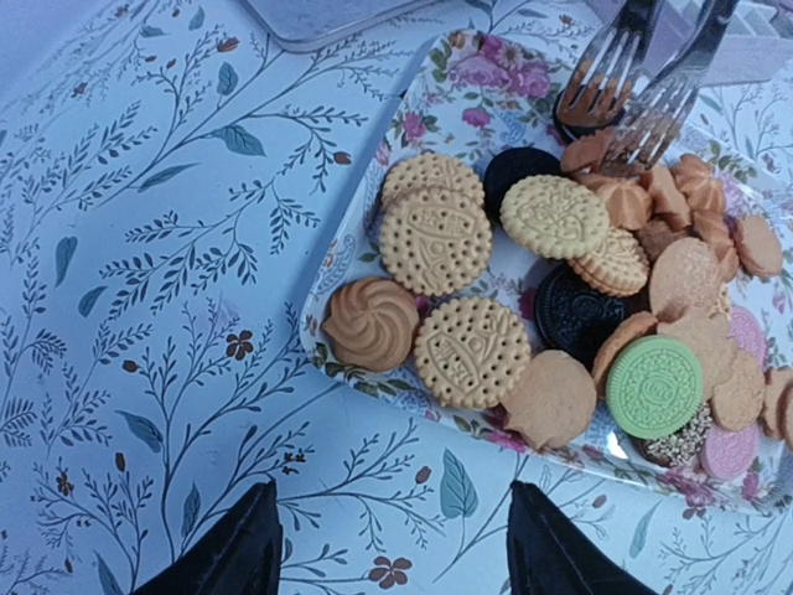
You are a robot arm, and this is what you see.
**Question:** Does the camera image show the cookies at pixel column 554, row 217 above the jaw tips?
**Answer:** Yes.

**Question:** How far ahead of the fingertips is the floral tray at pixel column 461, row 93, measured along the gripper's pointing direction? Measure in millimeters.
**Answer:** Roughly 184 millimeters.

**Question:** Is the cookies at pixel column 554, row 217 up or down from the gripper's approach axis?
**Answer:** Up.

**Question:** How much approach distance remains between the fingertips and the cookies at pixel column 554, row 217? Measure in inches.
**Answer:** Roughly 4 inches.

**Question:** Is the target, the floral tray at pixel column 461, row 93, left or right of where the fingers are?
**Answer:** Right.

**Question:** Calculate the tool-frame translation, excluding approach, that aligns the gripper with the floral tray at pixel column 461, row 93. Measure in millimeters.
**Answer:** Right by 38 millimeters and up by 94 millimeters.

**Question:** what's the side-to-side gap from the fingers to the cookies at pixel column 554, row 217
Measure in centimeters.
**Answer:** Right by 7 centimeters.

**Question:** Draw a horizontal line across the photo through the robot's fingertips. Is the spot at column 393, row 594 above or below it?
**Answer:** Below.

